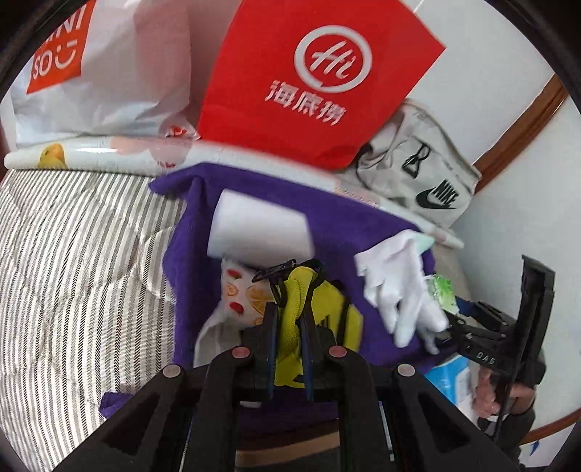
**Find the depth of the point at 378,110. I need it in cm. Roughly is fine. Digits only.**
23

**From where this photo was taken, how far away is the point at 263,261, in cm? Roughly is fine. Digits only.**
17

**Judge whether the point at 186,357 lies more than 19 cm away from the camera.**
no

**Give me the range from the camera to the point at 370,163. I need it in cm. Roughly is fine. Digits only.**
33

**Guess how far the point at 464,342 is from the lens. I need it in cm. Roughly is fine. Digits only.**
15

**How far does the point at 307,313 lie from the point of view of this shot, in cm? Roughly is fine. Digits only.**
11

